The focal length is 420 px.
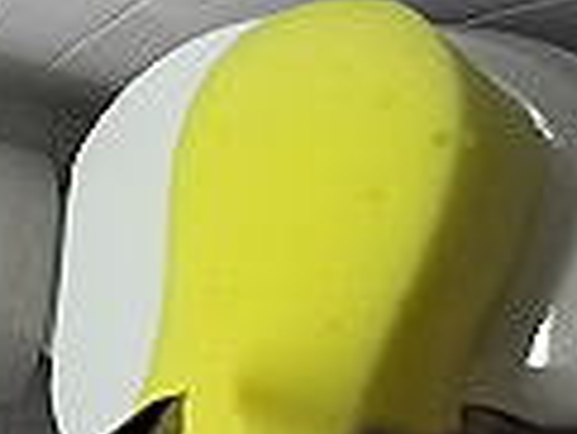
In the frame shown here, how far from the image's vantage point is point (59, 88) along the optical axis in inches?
22.40

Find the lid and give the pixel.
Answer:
(112, 269)

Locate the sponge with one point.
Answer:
(336, 221)

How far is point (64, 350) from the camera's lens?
0.415 meters

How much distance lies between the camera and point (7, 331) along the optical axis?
397 millimetres

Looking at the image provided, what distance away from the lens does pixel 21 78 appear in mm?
546

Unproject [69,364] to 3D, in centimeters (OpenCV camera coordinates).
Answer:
(-22.4, 15.2, 40.3)

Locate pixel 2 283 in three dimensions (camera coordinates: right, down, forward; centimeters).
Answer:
(-29.4, 6.9, 39.8)

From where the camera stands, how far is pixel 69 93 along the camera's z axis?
580mm

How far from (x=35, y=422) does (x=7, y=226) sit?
1.498 ft

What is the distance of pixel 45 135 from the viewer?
2.103ft

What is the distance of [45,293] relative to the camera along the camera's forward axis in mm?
423

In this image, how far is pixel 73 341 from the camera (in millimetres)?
401
